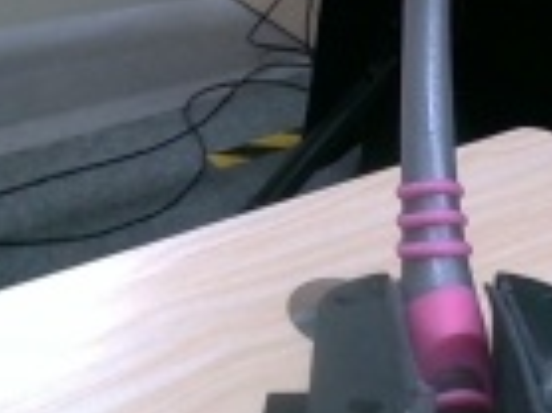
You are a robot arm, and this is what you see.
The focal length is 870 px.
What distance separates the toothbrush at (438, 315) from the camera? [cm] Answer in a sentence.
Relative to the camera, the toothbrush at (438, 315) sits at a depth of 10.1 centimetres.
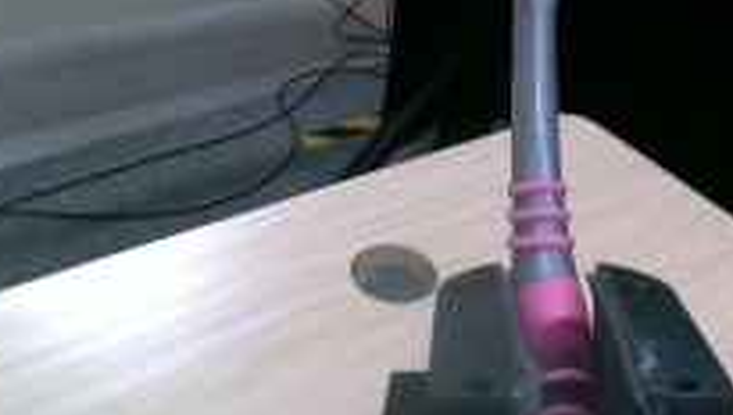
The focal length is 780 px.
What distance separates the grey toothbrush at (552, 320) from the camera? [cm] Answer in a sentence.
Relative to the camera, the grey toothbrush at (552, 320) sits at a depth of 9.9 centimetres.
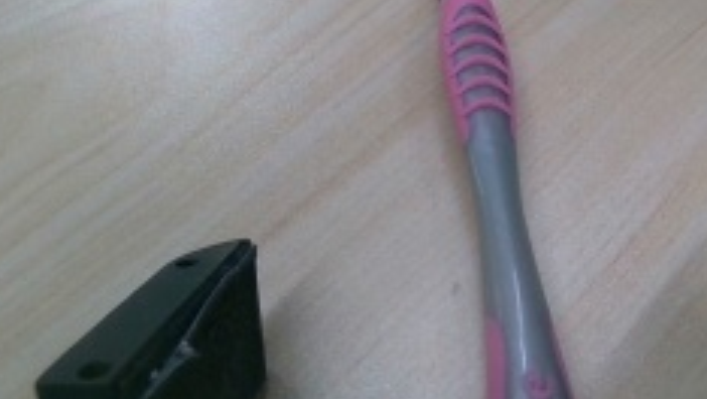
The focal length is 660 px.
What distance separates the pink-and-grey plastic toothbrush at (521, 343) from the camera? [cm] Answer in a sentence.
Relative to the camera, the pink-and-grey plastic toothbrush at (521, 343) sits at a depth of 9.6 centimetres.
